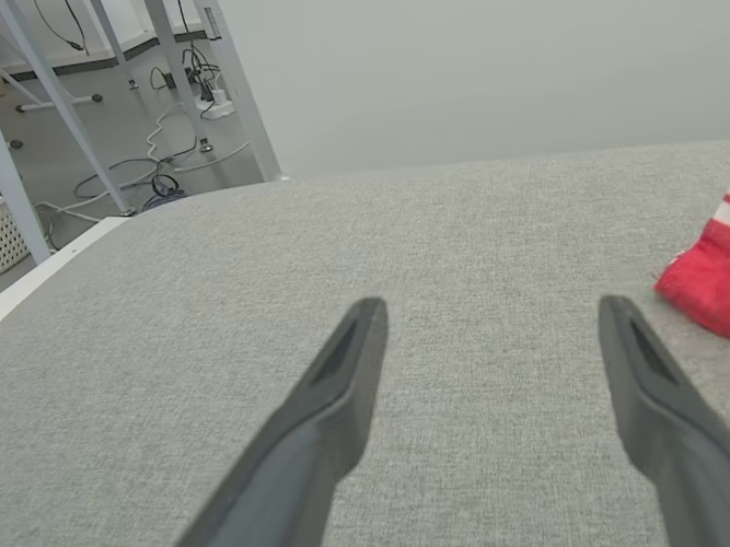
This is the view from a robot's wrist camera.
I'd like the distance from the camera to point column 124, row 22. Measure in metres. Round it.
The depth is 2.68 m.
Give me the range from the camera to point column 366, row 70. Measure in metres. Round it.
0.62 m from the camera.
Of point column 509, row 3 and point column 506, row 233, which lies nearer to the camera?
Point column 506, row 233, I think.
